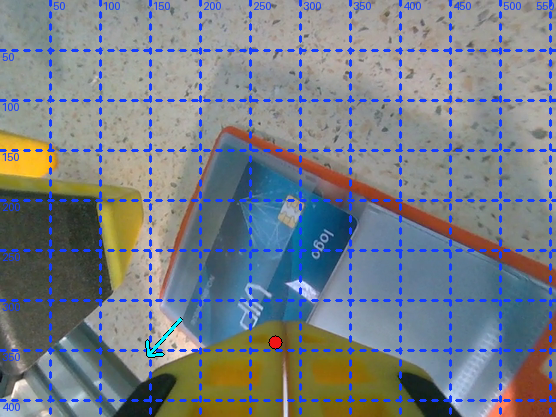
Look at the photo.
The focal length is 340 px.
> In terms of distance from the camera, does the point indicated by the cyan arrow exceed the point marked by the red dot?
yes
